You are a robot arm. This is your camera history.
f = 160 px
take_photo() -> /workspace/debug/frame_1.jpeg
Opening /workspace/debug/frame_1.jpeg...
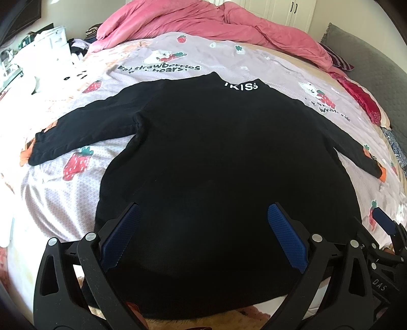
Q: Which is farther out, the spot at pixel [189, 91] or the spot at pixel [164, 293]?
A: The spot at pixel [189, 91].
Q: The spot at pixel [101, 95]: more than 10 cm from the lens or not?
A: Yes.
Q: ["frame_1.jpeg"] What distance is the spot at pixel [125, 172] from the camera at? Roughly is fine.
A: 18 cm.
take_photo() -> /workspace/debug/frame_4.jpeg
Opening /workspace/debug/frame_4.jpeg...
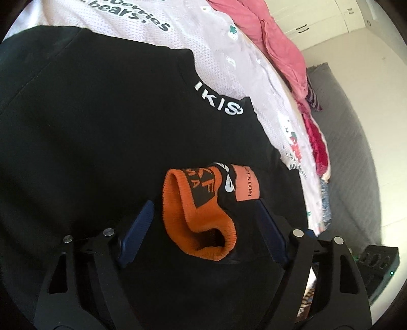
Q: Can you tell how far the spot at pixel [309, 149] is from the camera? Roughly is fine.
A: 69 cm.
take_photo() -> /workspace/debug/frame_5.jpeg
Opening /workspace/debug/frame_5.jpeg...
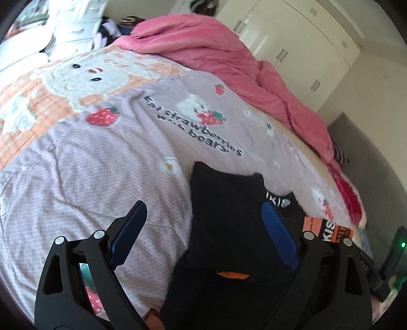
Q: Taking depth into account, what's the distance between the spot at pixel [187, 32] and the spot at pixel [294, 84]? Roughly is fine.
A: 236 cm.
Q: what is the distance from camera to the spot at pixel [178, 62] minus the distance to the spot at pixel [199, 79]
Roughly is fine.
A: 15 cm.
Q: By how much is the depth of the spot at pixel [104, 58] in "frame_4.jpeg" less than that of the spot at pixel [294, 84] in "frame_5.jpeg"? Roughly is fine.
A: 203 cm.
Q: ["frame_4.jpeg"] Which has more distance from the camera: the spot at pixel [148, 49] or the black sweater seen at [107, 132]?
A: The spot at pixel [148, 49].
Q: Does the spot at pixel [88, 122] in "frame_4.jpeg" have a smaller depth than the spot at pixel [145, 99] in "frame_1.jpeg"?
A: Yes.
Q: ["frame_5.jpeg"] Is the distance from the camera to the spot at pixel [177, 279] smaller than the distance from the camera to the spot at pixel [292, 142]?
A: Yes.
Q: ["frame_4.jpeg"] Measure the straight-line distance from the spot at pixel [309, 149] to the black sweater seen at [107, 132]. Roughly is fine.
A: 86 cm.
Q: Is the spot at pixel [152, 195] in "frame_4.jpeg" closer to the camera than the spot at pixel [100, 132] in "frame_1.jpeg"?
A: Yes.
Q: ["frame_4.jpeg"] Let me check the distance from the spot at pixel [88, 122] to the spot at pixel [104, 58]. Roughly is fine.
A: 6 cm.
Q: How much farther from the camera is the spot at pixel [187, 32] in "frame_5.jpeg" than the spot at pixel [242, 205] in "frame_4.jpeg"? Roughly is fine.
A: 40 cm.
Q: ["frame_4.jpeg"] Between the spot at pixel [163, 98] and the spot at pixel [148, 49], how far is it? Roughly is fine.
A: 6 cm.
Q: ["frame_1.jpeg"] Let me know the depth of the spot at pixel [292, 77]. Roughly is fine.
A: 49 cm.
